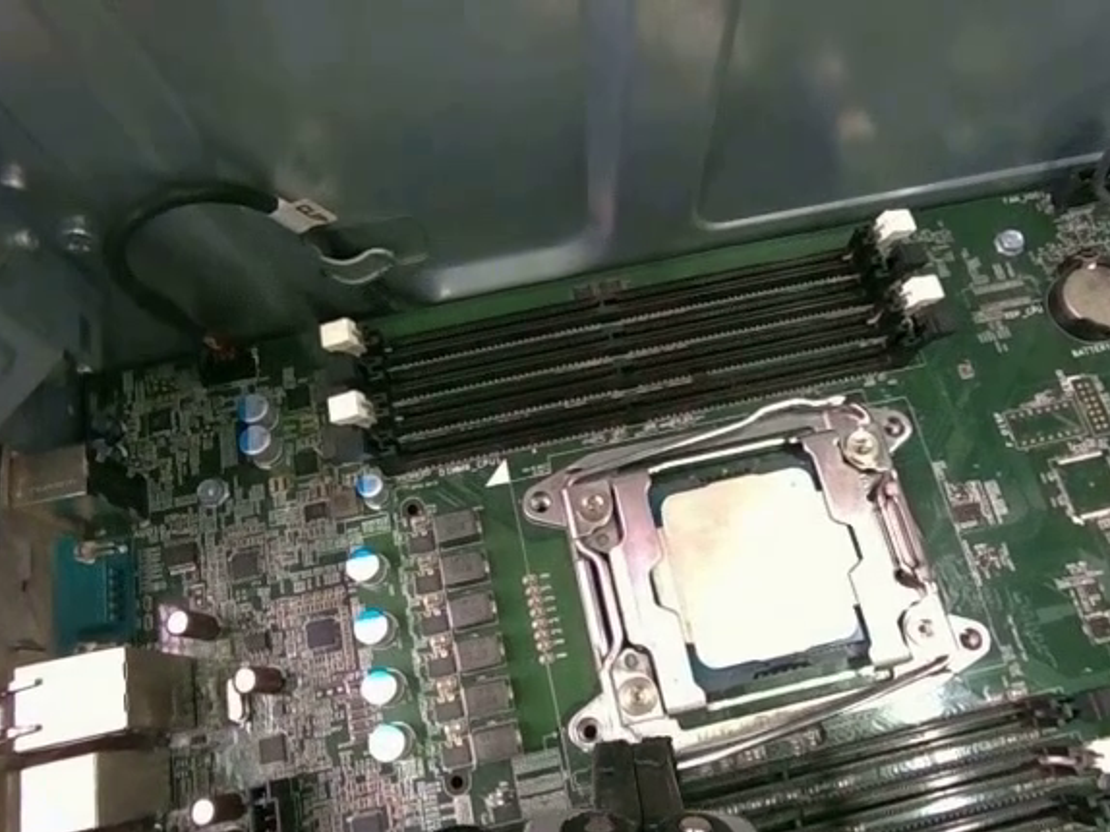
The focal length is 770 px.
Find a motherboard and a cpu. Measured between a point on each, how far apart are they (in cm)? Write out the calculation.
Motherboard: at (1054, 467), depth ~ 20.0 cm
Cpu: at (760, 565), depth ~ 18.5 cm
Gap across the image ~ 8.5 cm
Depth gap = 20.0 - 18.5 = 1.5 cm
Distance = sqrt(gap across the image**2 + depth gap**2) = sqrt(8.5**2 + 1.5**2) = 8.6 cm
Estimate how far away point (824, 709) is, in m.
0.18
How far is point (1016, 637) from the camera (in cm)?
18.7
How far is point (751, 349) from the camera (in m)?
0.21
